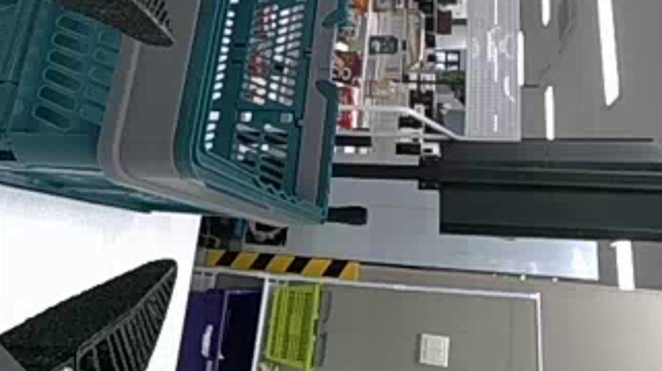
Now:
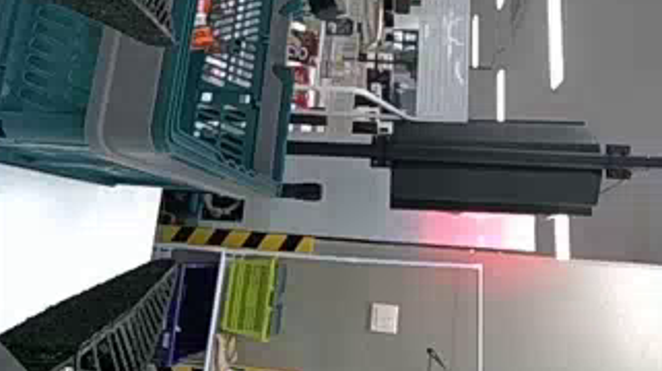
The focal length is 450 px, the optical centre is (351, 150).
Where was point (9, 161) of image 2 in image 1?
[34, 188]
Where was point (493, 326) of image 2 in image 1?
[555, 362]
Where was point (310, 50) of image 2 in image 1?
[353, 70]
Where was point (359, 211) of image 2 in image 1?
[407, 236]
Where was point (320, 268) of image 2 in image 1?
[366, 296]
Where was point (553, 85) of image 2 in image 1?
[608, 102]
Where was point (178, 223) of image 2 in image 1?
[222, 247]
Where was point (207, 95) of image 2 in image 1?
[246, 115]
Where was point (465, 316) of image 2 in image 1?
[522, 350]
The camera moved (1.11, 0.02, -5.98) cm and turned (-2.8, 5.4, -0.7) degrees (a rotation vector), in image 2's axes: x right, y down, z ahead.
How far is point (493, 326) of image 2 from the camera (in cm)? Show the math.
Same point in image 1: (555, 362)
Lens distortion: small
With the camera's turn undone = (555, 362) rotated by (2.8, -5.4, 0.7) degrees = (500, 331)
Shift in x = 500 - 493 = 7 px, too small to triangulate
Estimated depth ~ 206.1 cm
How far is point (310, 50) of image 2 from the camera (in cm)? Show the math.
Same point in image 1: (353, 70)
Lens distortion: small
With the camera's turn undone = (353, 70) rotated by (2.8, -5.4, 0.7) degrees = (311, 46)
Shift in y = 46 - 50 = -4 px, too small to triangulate
Estimated depth ~ 178.2 cm
